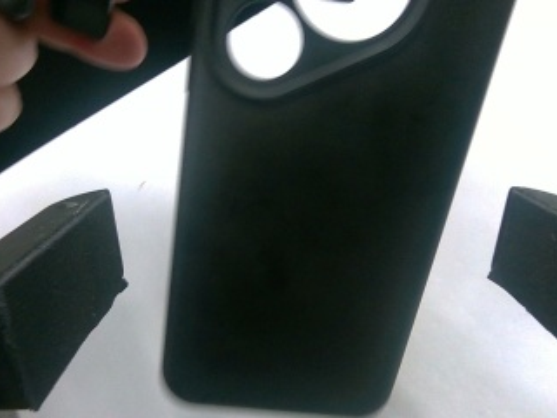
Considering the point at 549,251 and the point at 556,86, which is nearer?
the point at 549,251

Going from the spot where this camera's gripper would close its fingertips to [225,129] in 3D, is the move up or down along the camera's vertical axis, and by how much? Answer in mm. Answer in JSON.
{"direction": "up", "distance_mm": 28}

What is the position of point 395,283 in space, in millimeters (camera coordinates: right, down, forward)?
(34, 21, 109)

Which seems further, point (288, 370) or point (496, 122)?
point (496, 122)

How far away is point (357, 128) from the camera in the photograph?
9.3 cm

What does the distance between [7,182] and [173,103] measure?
179mm

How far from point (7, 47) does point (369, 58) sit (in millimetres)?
102

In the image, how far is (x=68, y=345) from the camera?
0.231 feet

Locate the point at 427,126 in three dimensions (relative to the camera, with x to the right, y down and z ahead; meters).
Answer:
(0.037, -0.020, 0.093)

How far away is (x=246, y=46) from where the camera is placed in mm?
417

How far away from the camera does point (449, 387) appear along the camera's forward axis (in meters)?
0.16

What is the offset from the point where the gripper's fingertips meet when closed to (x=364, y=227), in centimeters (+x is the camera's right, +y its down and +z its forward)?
(1.4, -0.4, -1.0)

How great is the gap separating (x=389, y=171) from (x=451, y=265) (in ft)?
0.39

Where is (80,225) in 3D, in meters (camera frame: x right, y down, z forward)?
(-0.039, 0.003, 0.074)

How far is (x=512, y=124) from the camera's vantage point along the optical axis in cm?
24.3

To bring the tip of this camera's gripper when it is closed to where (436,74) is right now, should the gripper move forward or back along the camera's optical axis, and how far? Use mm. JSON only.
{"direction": "back", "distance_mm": 23}

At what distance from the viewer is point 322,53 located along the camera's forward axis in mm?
87

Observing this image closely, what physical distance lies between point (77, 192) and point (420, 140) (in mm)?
313

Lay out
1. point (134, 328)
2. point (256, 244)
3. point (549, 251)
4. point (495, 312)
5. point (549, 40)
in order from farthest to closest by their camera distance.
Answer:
point (549, 40), point (134, 328), point (495, 312), point (256, 244), point (549, 251)

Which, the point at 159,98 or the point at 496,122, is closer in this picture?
the point at 496,122

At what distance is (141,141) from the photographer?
1.155ft

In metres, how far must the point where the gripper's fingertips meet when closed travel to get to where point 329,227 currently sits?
0.01

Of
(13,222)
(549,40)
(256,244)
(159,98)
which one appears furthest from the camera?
(159,98)

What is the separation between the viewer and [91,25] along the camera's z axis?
11.0cm

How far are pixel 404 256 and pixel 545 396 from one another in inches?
3.99

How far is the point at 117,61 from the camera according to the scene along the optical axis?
4.67 inches

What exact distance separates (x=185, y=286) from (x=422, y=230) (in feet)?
0.22
